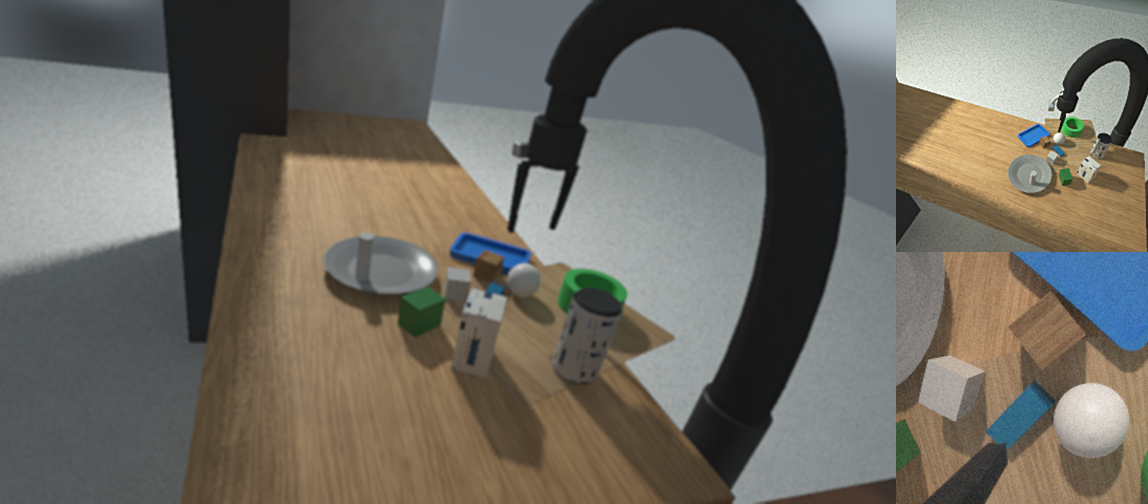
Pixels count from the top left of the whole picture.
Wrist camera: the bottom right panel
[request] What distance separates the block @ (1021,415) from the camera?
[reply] 223 millimetres
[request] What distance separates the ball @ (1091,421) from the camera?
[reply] 169 millimetres
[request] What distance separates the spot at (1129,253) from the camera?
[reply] 191 millimetres
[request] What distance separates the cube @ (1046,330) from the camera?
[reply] 182 millimetres
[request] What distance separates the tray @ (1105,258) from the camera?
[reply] 196 millimetres
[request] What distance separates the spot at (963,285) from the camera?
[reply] 232 millimetres
